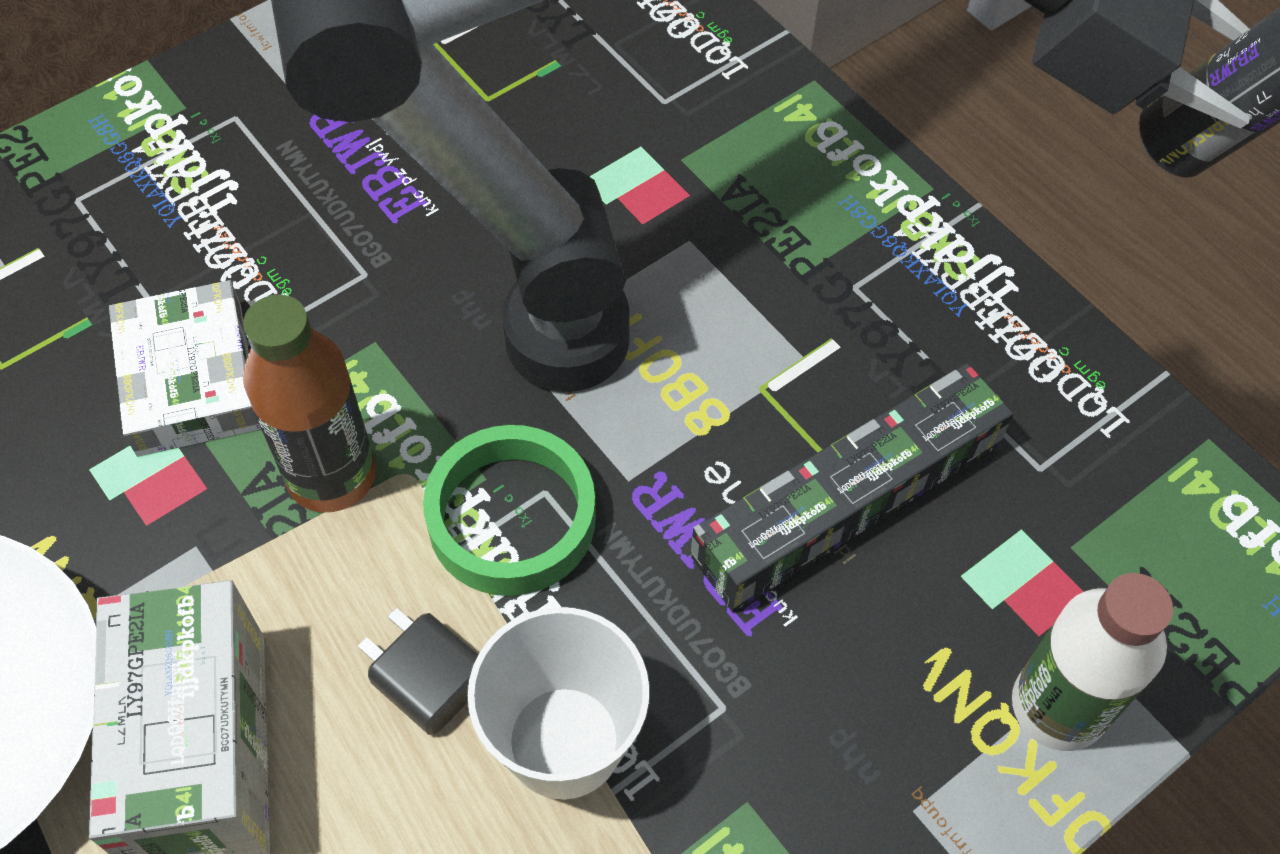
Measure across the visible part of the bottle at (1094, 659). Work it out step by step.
Physical size ≈ 4.9 cm
Endpoints: (1054, 624), (1136, 696)
Apparent size = √((1136 - 1054)² + (696 - 624)²) = 109 px
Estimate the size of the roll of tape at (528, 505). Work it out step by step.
Physical size ≈ 9.2 cm
Endpoints: (428, 530), (593, 489)
Apparent size = √((593 - 428)² + (530 - 489)²) = 170 px
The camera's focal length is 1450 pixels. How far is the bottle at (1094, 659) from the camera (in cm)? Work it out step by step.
Distance from the camera = focal length × physical size / apparent size = 1450 × 4.9 / 109 = 65.2 cm
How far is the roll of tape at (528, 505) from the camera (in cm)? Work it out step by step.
Distance from the camera = focal length × physical size / apparent size = 1450 × 9.2 / 170 = 78.5 cm
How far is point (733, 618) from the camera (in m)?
0.79
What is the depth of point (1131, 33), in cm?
75.7
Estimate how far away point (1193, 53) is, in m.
2.20
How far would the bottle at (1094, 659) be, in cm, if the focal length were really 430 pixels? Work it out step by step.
Distance from the camera = focal length × physical size / apparent size = 430 × 4.9 / 109 = 19.3 cm
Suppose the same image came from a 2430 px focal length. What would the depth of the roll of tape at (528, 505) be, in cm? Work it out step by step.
Distance from the camera = focal length × physical size / apparent size = 2430 × 9.2 / 170 = 131.5 cm
